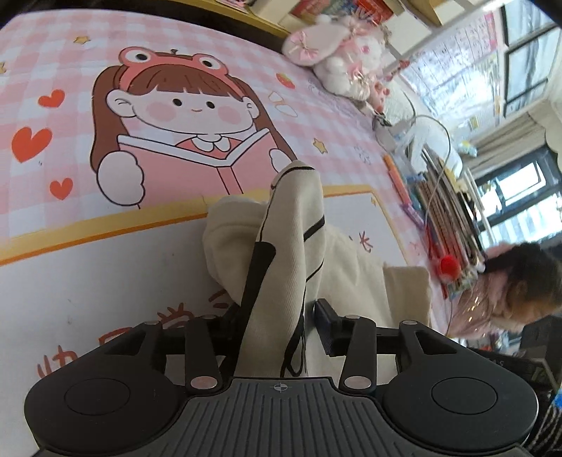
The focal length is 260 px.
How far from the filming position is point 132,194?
149 mm

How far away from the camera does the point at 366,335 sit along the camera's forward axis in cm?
8.4

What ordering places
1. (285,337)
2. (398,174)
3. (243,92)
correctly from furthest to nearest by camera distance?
(398,174), (243,92), (285,337)

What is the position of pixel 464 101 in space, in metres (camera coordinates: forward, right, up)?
(1.418, 1.390, 1.074)

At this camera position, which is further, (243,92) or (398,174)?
(398,174)

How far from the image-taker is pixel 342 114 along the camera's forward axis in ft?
1.449

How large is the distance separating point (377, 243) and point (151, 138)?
27.5cm

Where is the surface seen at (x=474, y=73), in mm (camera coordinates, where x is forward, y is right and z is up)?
(1046, 1210, 1063)

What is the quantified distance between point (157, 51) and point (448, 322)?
608mm

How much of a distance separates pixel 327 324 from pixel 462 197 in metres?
0.571

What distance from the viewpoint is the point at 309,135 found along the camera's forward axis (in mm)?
322

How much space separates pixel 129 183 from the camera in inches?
5.89

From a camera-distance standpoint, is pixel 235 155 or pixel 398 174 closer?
pixel 235 155

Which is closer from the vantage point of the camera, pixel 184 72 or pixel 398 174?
pixel 184 72

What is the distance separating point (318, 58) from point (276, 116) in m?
0.230

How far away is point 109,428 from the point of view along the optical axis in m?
0.038

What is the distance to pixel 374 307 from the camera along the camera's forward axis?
0.627ft

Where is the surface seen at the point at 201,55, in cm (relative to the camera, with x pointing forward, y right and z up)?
(25.6, -9.9, 23.4)

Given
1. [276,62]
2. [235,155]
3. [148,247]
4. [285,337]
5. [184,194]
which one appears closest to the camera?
[285,337]

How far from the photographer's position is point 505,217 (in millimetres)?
2986

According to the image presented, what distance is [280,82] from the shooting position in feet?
1.135

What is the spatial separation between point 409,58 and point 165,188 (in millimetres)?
691

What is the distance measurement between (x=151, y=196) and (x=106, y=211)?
0.033 m
